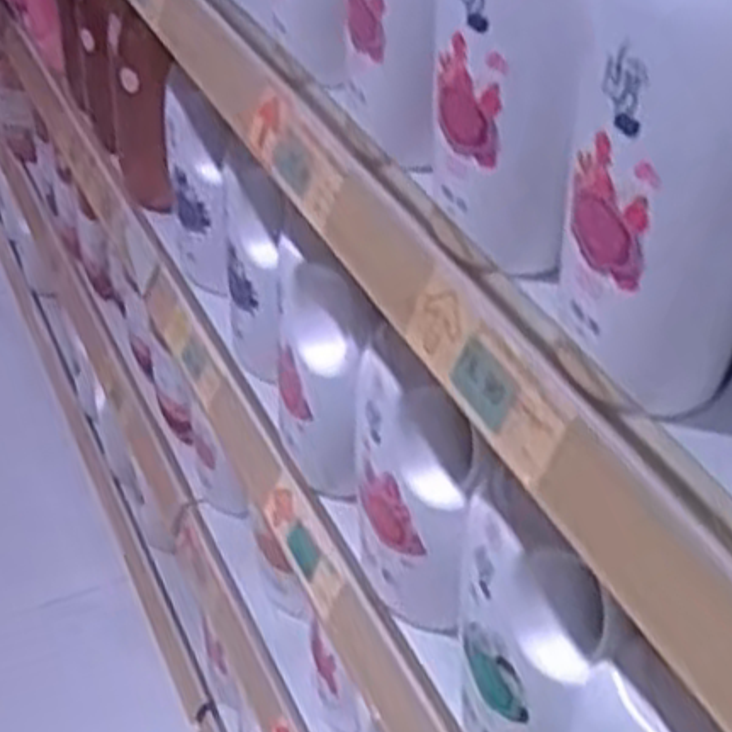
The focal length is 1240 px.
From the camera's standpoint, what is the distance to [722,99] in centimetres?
37.7

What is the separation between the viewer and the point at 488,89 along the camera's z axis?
1.548 feet

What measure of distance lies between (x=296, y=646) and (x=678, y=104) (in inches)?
32.19

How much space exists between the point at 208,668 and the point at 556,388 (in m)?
1.07

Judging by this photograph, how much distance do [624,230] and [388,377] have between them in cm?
26.5

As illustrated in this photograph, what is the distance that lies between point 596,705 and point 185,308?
556 millimetres

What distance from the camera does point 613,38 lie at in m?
0.39

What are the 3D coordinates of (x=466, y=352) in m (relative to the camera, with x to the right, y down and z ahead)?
(0.041, -0.006, 0.513)

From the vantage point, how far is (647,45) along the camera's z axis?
0.38 meters

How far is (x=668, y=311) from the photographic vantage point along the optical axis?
1.388 ft

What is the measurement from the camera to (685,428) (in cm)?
45.7

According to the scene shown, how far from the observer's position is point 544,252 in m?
0.51

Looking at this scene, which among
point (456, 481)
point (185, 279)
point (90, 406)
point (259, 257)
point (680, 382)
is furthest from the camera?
point (90, 406)

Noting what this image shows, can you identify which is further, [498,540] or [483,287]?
[498,540]

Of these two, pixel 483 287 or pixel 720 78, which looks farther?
pixel 483 287

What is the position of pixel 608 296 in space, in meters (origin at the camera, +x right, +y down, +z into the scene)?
(0.085, -0.024, 0.435)

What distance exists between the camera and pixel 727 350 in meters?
0.43

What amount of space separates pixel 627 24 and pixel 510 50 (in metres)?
0.08

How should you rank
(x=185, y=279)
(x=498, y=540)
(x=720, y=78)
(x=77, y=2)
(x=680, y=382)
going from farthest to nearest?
(x=77, y=2) → (x=185, y=279) → (x=498, y=540) → (x=680, y=382) → (x=720, y=78)

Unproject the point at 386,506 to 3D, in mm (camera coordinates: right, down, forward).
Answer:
(12, 81, 714)

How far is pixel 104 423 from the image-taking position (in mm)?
1670

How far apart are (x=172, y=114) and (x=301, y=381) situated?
0.27m

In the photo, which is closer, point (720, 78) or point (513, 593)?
point (720, 78)
